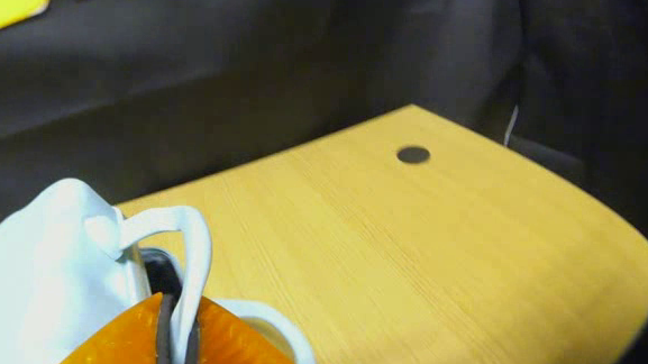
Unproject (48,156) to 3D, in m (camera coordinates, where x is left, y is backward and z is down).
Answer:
(0.374, -0.388, -0.034)

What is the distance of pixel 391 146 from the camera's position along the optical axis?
0.59 m

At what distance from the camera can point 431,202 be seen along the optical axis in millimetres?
459

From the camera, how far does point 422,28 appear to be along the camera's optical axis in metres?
0.60

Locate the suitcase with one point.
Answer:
[7,311]

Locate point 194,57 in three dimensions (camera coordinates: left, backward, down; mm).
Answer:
(163, -426, -188)

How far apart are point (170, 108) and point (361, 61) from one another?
1.052 feet

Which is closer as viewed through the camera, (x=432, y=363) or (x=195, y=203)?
(x=432, y=363)

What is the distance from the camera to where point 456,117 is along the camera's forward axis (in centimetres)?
69.8

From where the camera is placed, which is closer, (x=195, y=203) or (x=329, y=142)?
(x=195, y=203)

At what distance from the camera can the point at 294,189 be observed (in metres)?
0.51

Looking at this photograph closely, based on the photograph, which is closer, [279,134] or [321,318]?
[321,318]

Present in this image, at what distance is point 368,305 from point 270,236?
15.9 centimetres

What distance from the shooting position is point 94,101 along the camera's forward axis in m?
0.39

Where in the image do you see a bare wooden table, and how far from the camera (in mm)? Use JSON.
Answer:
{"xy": [422, 244], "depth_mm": 400}

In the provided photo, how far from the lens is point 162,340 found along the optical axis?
0.315 feet

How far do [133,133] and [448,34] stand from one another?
0.59m

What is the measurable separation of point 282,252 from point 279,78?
282 millimetres

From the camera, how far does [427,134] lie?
2.000ft
